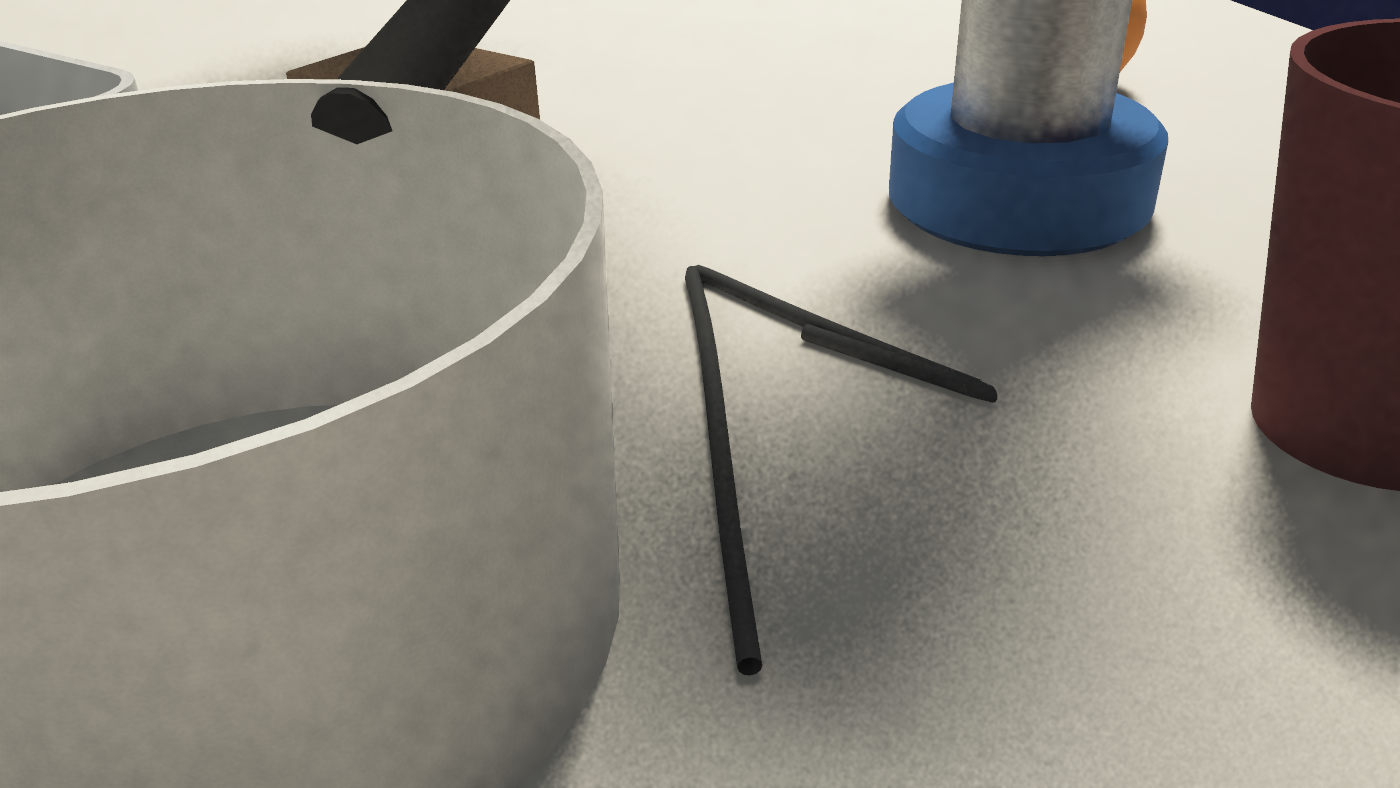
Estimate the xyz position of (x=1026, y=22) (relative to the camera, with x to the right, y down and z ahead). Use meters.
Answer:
(0.107, -0.122, 0.379)

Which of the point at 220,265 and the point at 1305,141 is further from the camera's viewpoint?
the point at 220,265

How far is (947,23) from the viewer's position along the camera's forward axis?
655mm

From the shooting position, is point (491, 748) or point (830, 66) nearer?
point (491, 748)

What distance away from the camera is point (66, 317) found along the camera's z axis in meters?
0.286

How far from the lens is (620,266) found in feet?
1.326

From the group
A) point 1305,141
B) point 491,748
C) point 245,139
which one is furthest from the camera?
point 245,139

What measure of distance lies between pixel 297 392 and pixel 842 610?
166mm

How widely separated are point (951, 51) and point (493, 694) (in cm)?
49.9

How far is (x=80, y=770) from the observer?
166 mm

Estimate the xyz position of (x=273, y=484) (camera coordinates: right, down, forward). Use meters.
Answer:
(-0.056, 0.012, 0.153)

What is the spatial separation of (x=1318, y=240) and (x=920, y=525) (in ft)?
0.372

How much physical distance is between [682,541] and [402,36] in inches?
5.80

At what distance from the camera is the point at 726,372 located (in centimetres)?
34.3

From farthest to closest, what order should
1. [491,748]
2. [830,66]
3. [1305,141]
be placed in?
[830,66], [1305,141], [491,748]

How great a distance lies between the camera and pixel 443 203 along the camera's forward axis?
284 millimetres

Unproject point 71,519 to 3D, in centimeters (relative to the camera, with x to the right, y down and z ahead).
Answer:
(-7.8, 1.6, 14.3)

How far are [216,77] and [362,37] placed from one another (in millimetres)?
91

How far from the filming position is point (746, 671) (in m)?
0.242

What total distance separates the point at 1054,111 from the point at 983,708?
23.4cm

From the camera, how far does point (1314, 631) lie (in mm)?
248

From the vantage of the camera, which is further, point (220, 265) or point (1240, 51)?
point (1240, 51)

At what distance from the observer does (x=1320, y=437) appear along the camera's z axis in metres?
0.291
